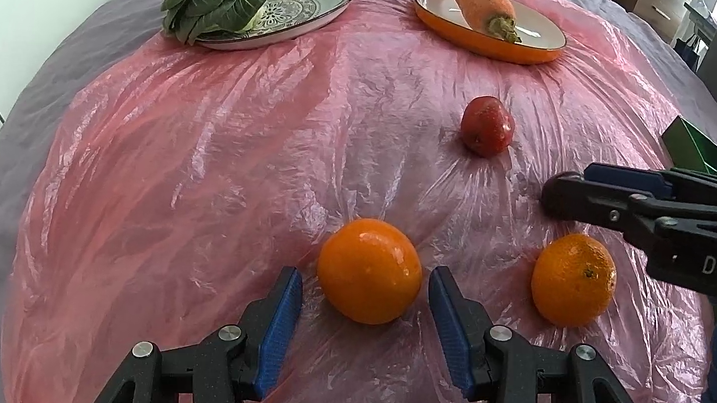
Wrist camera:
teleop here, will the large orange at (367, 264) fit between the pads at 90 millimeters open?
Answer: Yes
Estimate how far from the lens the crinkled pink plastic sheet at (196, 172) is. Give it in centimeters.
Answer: 13.6 centimeters
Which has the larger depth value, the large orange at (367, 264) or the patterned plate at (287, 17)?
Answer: The patterned plate
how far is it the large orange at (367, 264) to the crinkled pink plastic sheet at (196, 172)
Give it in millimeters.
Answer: 97 millimeters
